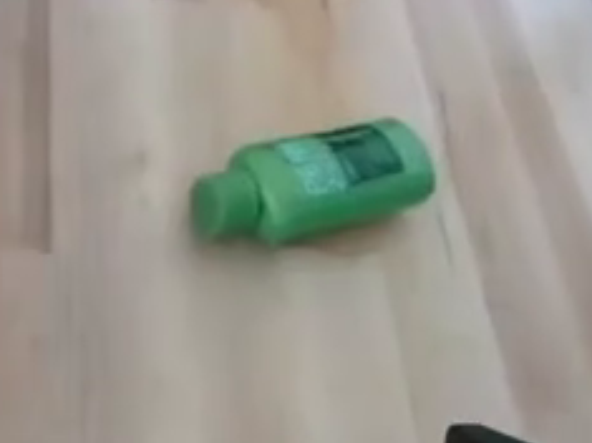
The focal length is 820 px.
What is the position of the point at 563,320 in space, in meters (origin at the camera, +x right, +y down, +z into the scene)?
(0.108, 0.042, 0.363)

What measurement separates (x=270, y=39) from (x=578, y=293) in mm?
170

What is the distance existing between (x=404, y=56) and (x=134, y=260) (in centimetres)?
17.8

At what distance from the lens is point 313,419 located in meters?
0.29

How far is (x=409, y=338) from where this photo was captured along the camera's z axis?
324 millimetres

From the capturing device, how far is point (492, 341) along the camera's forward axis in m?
0.34

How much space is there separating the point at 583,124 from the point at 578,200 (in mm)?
48

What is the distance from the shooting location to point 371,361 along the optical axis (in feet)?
1.02

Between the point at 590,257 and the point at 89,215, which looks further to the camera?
the point at 590,257

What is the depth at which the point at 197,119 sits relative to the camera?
329mm

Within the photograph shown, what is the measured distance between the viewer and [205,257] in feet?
0.98

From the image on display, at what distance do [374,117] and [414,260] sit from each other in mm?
69

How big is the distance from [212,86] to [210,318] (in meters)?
0.10

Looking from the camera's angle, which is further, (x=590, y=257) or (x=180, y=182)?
(x=590, y=257)

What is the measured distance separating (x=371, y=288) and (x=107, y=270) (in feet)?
0.35

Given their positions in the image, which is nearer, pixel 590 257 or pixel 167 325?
pixel 167 325

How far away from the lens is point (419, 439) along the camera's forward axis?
0.30 meters

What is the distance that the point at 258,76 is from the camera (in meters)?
0.35

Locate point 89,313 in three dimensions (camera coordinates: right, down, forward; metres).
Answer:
(-0.069, 0.031, 0.268)

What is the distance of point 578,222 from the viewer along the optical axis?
397 millimetres

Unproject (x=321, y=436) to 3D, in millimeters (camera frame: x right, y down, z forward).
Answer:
(9, 75, 287)
